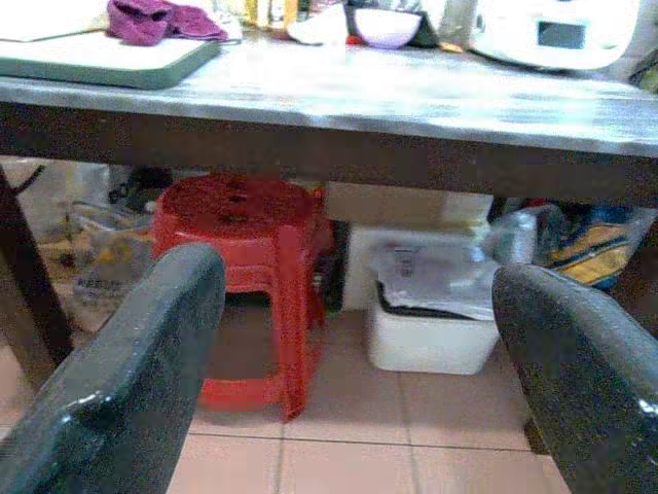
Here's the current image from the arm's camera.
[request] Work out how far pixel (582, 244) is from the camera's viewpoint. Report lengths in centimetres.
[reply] Looking through the camera, pixel (582, 244) is about 96.8 centimetres away.
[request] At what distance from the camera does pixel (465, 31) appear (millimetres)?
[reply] Along the camera's viewing axis, pixel (465, 31) is 949 millimetres out.
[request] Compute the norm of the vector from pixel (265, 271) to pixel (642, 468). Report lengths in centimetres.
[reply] The vector from pixel (265, 271) to pixel (642, 468) has a length of 70.4 centimetres.
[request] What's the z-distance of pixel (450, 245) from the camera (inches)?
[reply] Relative to the camera, pixel (450, 245) sits at a depth of 43.6 inches.
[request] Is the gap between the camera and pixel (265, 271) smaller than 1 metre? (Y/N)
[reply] Y
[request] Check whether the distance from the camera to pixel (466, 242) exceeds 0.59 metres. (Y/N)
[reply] Y
